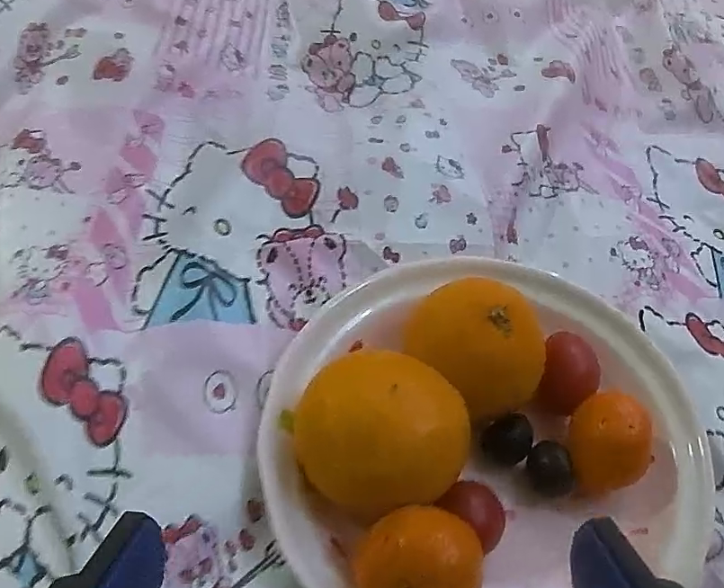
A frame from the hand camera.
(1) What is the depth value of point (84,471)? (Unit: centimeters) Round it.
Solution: Approximately 19 cm
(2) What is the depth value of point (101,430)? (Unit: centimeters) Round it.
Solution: Approximately 20 cm
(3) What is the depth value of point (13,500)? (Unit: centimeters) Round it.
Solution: Approximately 18 cm
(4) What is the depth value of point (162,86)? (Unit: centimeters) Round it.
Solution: Approximately 34 cm
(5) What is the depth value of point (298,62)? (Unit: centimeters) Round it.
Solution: Approximately 39 cm
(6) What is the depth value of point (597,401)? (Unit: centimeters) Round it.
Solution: Approximately 22 cm
